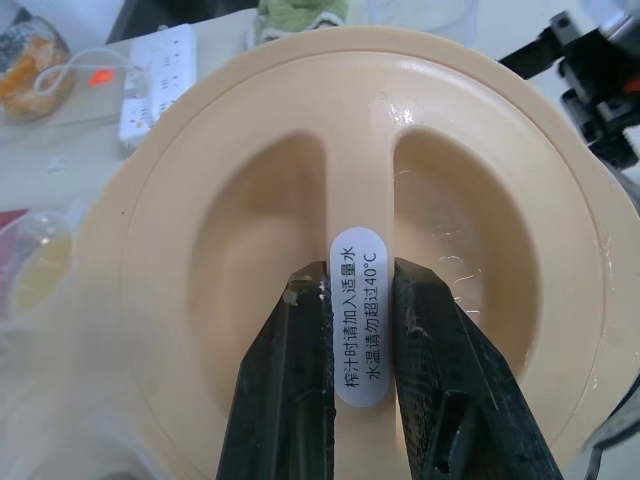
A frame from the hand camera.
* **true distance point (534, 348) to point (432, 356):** 4.6 centimeters
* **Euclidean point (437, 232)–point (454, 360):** 5.9 centimeters
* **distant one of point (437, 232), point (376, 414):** point (437, 232)
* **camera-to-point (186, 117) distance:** 10.4 centimeters
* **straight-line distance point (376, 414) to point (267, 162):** 6.8 centimeters
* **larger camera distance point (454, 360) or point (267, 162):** point (267, 162)
